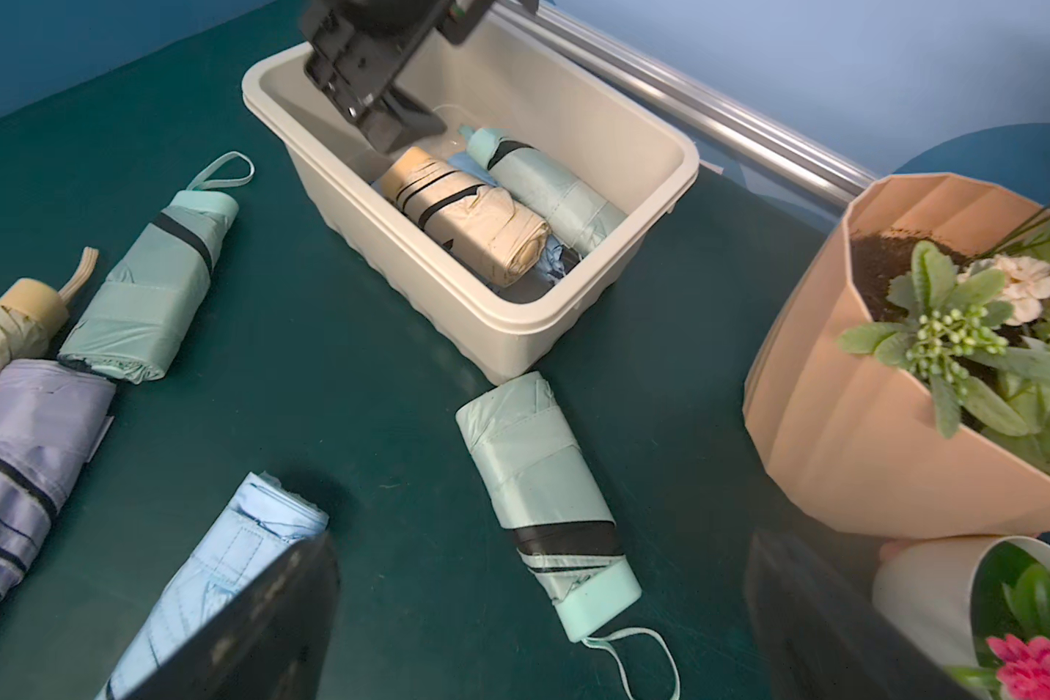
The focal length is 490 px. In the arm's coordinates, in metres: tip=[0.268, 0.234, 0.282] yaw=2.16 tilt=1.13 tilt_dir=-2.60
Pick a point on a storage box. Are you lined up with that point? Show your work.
Storage box: pixel (502, 325)
Going straight down, the gripper lands at: (490, 668)
Gap right in the image ≈ -0.008 m (as if seen from straight overhead; perspective puts the point's pixel right of the landing spot)
Gap up in the image ≈ 0.143 m
Image right, in the arm's axes = (cos(yaw), sin(yaw)) = (cos(2.16), sin(2.16)) = (-0.556, 0.831)
Image up, in the arm's axes = (-sin(yaw), cos(yaw)) = (-0.831, -0.556)
Move = gap right · image right + gap up · image up = -0.008 · (-0.556, 0.831) + 0.143 · (-0.831, -0.556) = (-0.114, -0.086) m
Target = tip + move = (0.268, 0.234) + (-0.114, -0.086) = (0.154, 0.148) m
Distance to move = √((-0.114)² + (-0.086)²) = 0.143 m
Lined up (within 0.02 m)? 0.143 ≥ 0.02, so no
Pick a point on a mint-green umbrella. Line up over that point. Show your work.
Mint-green umbrella: pixel (531, 471)
Going straight down, the gripper lands at: (490, 668)
Gap right in the image ≈ 0.021 m
Gap up in the image ≈ 0.104 m
Image right, in the arm's axes = (cos(yaw), sin(yaw)) = (cos(2.16), sin(2.16)) = (-0.556, 0.831)
Image up, in the arm's axes = (-sin(yaw), cos(yaw)) = (-0.831, -0.556)
Move = gap right · image right + gap up · image up = 0.021 · (-0.556, 0.831) + 0.104 · (-0.831, -0.556) = (-0.098, -0.040) m
Target = tip + move = (0.268, 0.234) + (-0.098, -0.040) = (0.170, 0.194) m
Distance to move = √((-0.098)² + (-0.040)²) = 0.106 m
Lined up to begin with (within 0.02 m)? 0.106 ≥ 0.02, so no
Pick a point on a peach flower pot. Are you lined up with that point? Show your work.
Peach flower pot: pixel (899, 455)
Going straight down, the gripper lands at: (490, 668)
Gap right in the image ≈ 0.207 m
Gap up in the image ≈ 0.083 m
Image right, in the arm's axes = (cos(yaw), sin(yaw)) = (cos(2.16), sin(2.16)) = (-0.556, 0.831)
Image up, in the arm's axes = (-sin(yaw), cos(yaw)) = (-0.831, -0.556)
Move = gap right · image right + gap up · image up = 0.207 · (-0.556, 0.831) + 0.083 · (-0.831, -0.556) = (-0.184, 0.126) m
Target = tip + move = (0.268, 0.234) + (-0.184, 0.126) = (0.084, 0.360) m
Distance to move = √((-0.184)² + 0.126²) = 0.223 m
Lined up (within 0.02 m)? 0.223 ≥ 0.02, so no
